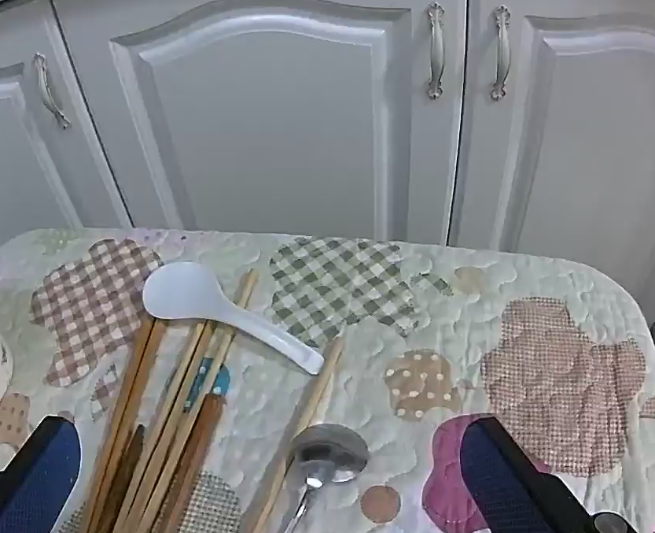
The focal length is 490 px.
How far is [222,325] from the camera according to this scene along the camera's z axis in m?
0.32

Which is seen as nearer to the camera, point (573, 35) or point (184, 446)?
point (184, 446)

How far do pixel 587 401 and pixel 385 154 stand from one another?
1.244 feet

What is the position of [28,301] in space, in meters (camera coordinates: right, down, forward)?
(-0.248, 0.028, 0.349)

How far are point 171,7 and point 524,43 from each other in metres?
0.37

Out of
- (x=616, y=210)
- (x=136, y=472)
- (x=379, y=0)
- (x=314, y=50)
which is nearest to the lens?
(x=136, y=472)

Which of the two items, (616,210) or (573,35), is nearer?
(573,35)

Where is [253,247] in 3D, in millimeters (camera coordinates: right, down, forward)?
(-57, -15, 375)

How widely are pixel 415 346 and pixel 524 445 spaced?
94 mm

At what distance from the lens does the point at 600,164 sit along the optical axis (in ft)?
1.79

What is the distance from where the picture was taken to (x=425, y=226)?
2.096 ft

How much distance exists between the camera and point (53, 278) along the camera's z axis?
36.5cm

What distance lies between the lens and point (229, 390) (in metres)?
0.29

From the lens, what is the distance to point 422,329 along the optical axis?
0.31 meters

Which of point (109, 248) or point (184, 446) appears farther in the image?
point (109, 248)

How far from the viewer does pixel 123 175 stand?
59.5 centimetres

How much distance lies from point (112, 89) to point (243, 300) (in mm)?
346

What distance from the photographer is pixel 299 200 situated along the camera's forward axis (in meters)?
0.62

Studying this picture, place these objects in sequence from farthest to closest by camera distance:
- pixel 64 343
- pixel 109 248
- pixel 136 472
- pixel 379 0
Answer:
1. pixel 379 0
2. pixel 109 248
3. pixel 64 343
4. pixel 136 472

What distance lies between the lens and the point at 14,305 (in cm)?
34.7

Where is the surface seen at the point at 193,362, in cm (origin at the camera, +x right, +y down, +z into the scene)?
(-8.5, 6.2, 29.7)

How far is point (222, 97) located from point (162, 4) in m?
0.13
